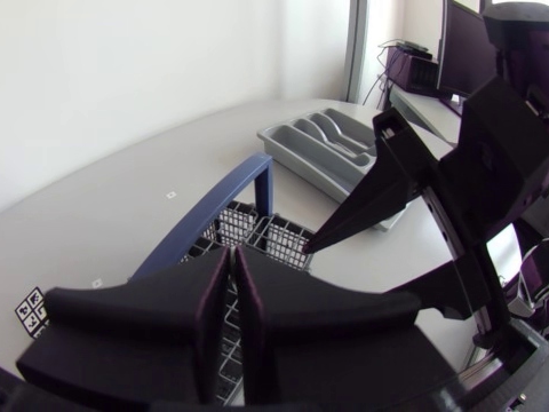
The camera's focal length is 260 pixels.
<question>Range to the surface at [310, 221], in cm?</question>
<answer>47.1</answer>
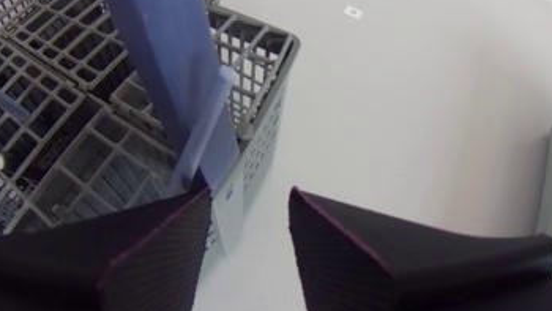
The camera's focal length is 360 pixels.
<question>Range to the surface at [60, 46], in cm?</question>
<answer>15.1</answer>
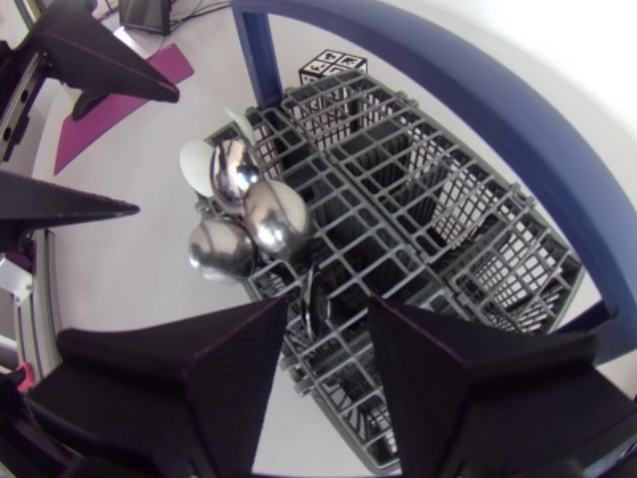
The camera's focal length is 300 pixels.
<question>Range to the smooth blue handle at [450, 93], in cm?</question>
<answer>5.1</answer>
